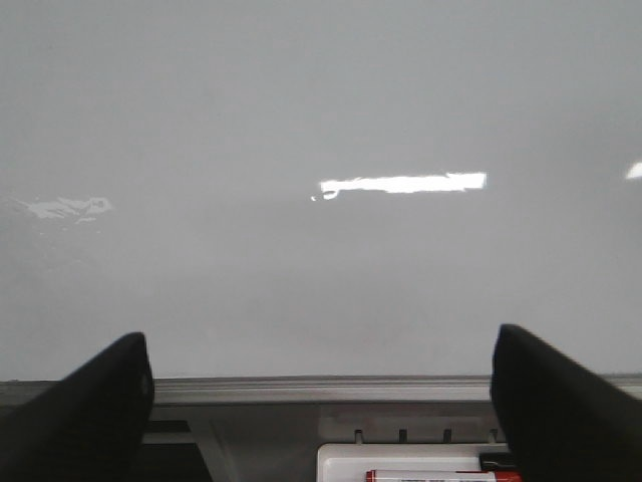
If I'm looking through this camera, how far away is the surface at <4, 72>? 13.7 inches.
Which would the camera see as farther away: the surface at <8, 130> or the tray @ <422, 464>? The tray @ <422, 464>.
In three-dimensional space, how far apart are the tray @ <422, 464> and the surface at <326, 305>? 8.3 inches.
